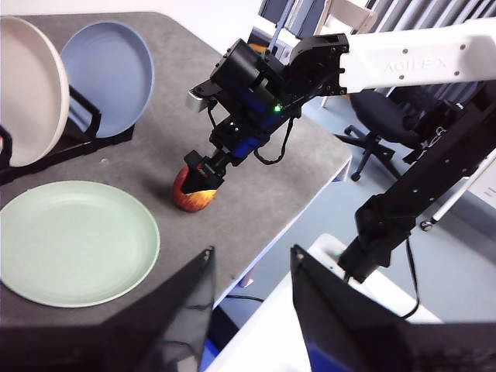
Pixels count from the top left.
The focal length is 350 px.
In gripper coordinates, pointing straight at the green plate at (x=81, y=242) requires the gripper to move down.
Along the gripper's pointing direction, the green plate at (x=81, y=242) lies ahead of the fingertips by 31 centimeters.
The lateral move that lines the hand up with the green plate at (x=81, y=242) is 23 centimeters left.
